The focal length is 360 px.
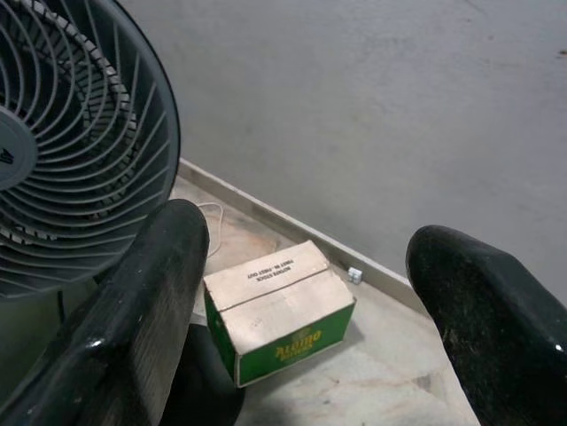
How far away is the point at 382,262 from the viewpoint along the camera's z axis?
35.67 inches

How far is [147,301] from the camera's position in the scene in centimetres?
6.1

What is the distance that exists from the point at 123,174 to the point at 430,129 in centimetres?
54.3

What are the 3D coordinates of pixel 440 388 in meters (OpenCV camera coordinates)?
(0.345, 0.391, 0.800)

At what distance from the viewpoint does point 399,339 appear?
2.851ft

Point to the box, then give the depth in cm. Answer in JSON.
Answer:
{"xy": [278, 306], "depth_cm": 73.9}

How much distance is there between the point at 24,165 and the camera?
0.752 feet

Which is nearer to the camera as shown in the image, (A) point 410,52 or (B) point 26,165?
(B) point 26,165

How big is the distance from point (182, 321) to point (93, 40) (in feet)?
0.714

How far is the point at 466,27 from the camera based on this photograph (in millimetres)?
522

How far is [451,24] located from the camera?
1.747 ft

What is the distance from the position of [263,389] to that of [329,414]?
0.150m

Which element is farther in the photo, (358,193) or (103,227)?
(358,193)

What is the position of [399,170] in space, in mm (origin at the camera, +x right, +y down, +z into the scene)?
(229, -87, 733)

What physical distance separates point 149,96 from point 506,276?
9.85 inches

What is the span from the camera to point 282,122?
843 millimetres

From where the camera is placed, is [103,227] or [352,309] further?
[352,309]

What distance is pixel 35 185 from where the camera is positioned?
9.55 inches
